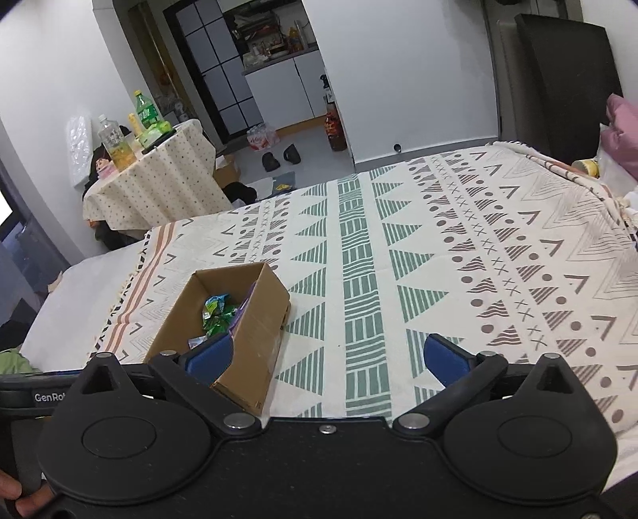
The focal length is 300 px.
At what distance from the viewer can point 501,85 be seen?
1196 mm

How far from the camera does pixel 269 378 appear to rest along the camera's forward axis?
377mm

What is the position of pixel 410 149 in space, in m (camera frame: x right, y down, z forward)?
(0.486, -0.662, 1.606)

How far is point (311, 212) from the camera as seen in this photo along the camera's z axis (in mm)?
681

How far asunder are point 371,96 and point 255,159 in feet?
4.511

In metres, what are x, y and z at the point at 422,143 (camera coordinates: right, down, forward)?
(0.550, -0.691, 1.574)

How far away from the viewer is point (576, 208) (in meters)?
0.376

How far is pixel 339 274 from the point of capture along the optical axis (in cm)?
50.3

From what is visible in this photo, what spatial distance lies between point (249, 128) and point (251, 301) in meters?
3.319

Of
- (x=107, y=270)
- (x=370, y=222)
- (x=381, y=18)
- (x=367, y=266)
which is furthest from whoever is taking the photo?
(x=381, y=18)

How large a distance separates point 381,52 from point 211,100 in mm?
2447

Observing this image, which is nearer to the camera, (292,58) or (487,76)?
(487,76)

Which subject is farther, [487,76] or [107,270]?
[487,76]

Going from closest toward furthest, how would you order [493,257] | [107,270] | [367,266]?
[493,257] → [367,266] → [107,270]

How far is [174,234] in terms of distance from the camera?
2.774 ft

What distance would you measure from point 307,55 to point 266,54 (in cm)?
43.1

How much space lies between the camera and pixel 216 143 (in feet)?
10.436

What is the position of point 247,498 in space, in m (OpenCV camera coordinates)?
(-0.013, 0.038, 0.036)

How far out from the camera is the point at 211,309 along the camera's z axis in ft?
1.471

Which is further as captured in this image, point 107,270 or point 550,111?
point 107,270

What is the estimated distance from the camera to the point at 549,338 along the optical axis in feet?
0.933

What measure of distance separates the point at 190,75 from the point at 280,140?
1.481m

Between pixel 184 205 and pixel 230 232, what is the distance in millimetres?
392
